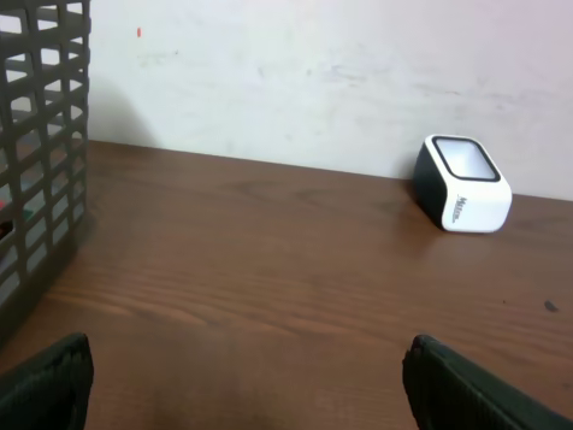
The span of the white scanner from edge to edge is 12 centimetres.
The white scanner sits 47 centimetres from the camera.
